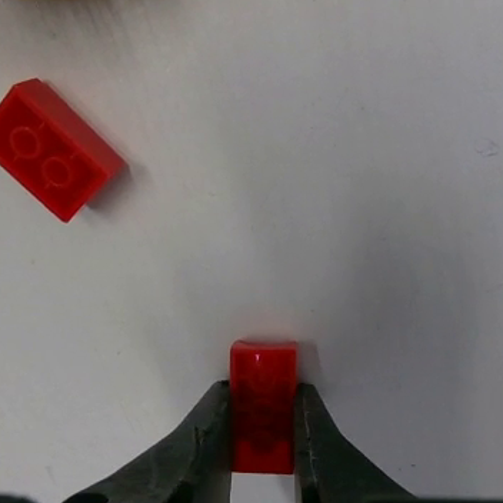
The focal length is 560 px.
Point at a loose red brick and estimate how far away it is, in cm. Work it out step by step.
Location: (47, 149)
Edge pixels: (17, 181), (79, 116)
Size in pixels = √((79 − 17)² + (181 − 116)²) = 90 px
Actual size ≈ 1.9 cm
Depth = focal length × actual size ÷ size in pixels = 560 × 1.9 ÷ 90 = 11.8 cm
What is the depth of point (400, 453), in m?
0.157
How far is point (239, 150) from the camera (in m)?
0.117
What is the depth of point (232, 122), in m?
0.114
